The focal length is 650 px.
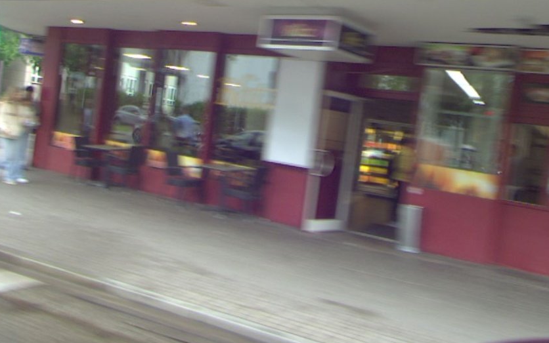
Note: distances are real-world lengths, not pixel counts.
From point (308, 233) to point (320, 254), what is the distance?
53.5 inches

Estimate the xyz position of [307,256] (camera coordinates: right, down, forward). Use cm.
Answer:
(39, 101, 815)

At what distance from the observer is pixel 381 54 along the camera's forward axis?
10294 mm

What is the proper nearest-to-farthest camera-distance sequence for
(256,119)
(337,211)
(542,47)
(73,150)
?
(542,47)
(337,211)
(73,150)
(256,119)

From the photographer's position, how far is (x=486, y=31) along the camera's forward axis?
819cm

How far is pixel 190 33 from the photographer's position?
1147cm

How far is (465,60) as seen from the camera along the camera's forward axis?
355 inches

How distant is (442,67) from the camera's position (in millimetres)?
9284

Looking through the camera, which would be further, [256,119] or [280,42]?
[256,119]

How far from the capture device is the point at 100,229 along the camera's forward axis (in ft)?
26.7

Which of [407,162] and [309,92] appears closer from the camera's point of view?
[309,92]

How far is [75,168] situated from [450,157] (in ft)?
23.9

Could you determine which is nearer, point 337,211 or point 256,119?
point 337,211

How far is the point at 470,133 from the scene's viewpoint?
16211 mm

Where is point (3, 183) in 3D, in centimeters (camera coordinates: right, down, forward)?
(-486, 22, 1133)

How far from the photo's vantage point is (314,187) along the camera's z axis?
9.77 meters

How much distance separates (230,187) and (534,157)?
8912mm

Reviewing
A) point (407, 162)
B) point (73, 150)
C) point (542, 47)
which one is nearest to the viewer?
point (542, 47)

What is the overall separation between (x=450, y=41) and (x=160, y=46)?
5370 mm

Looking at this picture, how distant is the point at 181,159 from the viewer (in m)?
11.4

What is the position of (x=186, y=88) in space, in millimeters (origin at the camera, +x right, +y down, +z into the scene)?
(-2778, -2506, 20183)

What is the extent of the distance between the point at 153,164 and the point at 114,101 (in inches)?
171

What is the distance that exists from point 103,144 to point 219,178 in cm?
312
